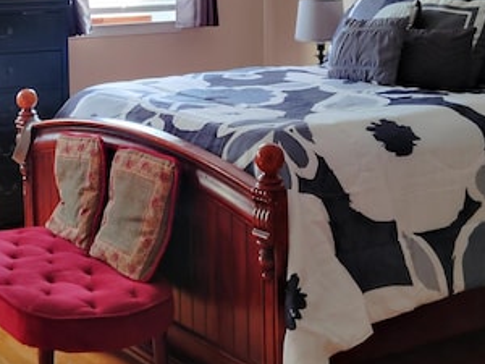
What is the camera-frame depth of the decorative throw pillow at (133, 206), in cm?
289.6
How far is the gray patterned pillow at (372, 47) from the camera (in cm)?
378.3
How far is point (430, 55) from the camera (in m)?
3.639
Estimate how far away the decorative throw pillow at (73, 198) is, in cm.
316.9
